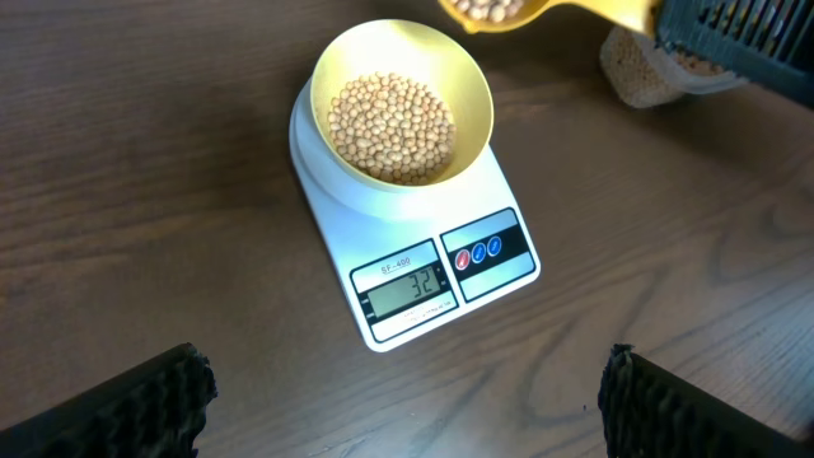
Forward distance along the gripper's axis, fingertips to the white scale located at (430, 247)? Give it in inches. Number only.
7.8

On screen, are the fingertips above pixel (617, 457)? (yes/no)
yes

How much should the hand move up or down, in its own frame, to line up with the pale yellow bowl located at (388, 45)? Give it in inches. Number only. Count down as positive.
-2.4

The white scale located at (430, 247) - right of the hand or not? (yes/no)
yes

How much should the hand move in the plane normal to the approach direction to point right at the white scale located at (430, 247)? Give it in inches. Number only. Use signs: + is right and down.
[0.6, 2.9]

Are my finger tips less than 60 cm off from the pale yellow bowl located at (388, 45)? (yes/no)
yes

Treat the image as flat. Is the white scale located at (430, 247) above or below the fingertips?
above

